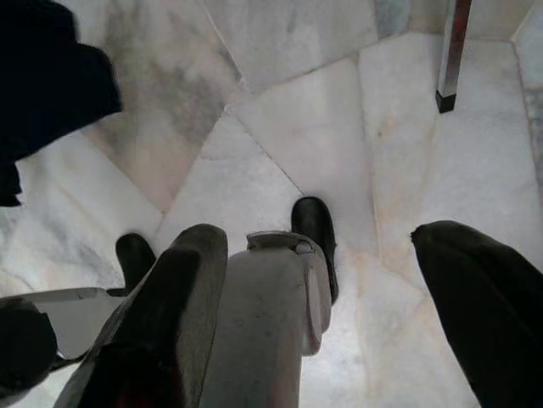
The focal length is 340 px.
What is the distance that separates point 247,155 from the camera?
62.4 cm

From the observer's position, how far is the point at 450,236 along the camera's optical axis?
83 mm

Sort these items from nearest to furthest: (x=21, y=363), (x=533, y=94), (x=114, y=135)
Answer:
(x=21, y=363) → (x=533, y=94) → (x=114, y=135)

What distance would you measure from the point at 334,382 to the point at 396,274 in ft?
0.775

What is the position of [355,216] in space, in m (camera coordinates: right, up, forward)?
(0.145, -0.026, 0.599)

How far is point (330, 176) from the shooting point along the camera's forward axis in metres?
0.601

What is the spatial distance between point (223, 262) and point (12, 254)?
0.867 m

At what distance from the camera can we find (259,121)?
61.5 cm

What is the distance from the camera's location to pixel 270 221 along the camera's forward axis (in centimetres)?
62.8

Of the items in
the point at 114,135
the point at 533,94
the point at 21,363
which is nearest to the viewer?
the point at 21,363

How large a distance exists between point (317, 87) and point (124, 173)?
1.334ft

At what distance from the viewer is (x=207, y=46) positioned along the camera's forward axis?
62.1cm

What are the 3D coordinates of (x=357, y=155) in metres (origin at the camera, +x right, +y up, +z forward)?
(0.146, 0.080, 0.589)

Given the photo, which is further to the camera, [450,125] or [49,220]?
[49,220]

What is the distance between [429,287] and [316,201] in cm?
50.3

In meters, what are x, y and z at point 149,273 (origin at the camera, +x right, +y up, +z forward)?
(-0.026, -0.015, 0.071)

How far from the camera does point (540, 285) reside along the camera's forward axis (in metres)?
0.063

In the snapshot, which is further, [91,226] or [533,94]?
[91,226]

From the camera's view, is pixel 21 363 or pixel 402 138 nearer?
pixel 21 363

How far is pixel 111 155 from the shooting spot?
0.676 meters

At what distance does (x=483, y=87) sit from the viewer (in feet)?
1.791

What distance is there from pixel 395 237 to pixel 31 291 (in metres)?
0.771

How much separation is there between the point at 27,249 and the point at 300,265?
2.488 ft
